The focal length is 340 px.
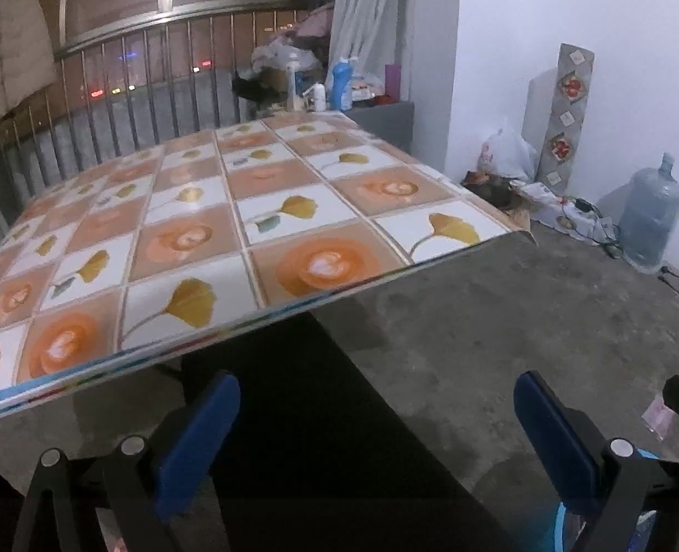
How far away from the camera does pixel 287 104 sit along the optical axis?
108.4 cm

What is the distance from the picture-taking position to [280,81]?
147.6 centimetres

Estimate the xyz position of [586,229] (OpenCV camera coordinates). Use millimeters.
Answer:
(905, -181, 1023)

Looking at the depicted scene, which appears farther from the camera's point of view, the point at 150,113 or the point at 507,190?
the point at 150,113

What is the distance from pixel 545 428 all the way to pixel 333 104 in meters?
1.128

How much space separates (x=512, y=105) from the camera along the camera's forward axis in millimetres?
1307

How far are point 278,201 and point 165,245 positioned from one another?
11.4 centimetres

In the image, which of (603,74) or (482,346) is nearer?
(482,346)

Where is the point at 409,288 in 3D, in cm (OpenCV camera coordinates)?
(17.9, 3.3, 86.7)

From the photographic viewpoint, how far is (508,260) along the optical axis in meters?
0.966

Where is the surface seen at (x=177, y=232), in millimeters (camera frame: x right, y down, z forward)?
(-141, -38, 275)

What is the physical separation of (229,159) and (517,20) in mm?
1447

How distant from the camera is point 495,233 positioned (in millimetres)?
239

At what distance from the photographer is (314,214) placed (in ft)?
0.937

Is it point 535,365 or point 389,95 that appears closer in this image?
point 535,365

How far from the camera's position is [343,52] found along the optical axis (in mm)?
1260

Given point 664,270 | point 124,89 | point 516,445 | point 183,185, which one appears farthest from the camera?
point 124,89

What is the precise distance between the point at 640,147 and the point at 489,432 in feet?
4.143

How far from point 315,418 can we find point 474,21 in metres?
1.429

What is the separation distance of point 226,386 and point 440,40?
4.692ft

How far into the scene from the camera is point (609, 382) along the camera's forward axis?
0.565 m

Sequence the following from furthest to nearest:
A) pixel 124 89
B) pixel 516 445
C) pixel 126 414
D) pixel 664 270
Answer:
pixel 124 89 > pixel 664 270 > pixel 126 414 > pixel 516 445

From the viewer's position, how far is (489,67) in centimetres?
114.4
